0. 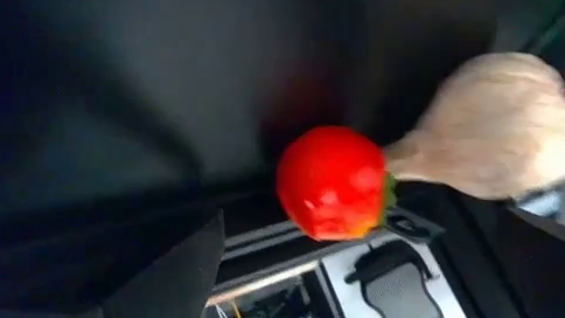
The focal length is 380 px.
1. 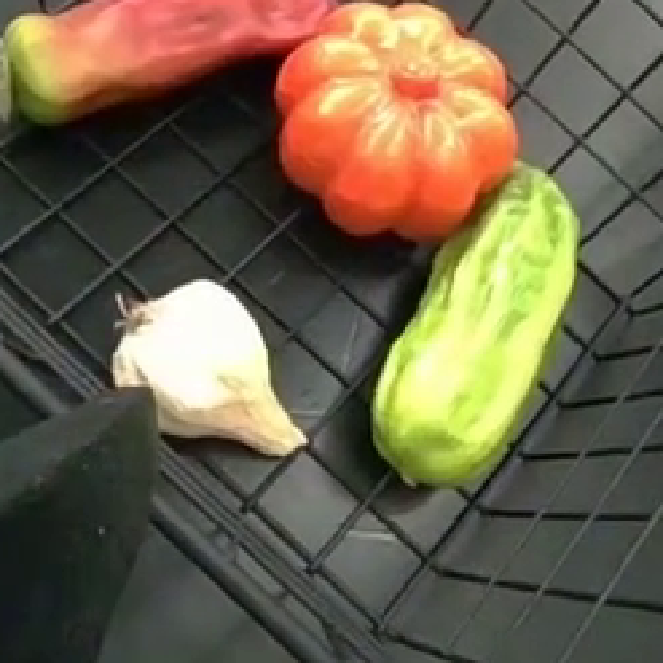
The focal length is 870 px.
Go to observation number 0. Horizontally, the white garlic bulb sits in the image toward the right.
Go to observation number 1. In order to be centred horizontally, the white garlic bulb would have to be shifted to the right.
